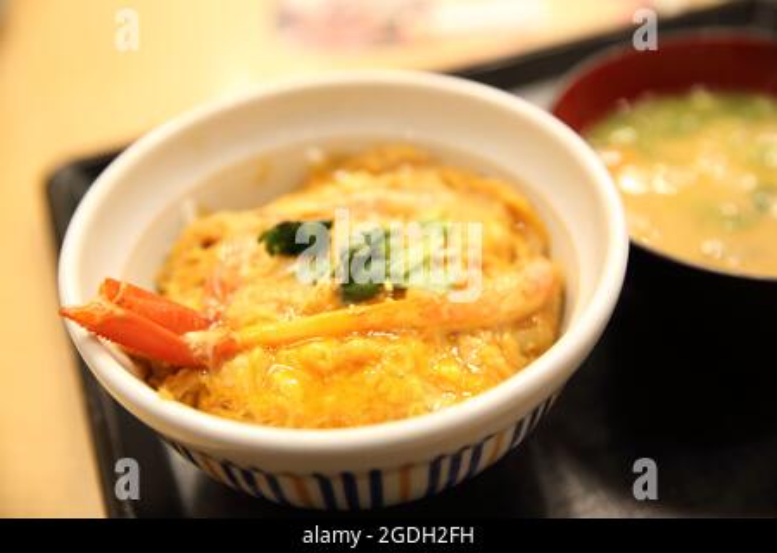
the surface at (370, 386) / the green garnish at (387, 263) distance (millimeters): 36
range to the surface at (710, 441) (millimeters): 352
nearer to lens (the surface at (658, 396) / the surface at (370, 386)): surface at (370, 386)
depth of the green garnish at (387, 263) (millimeters): 330
measured depth of the surface at (769, 313) (millimeters): 350
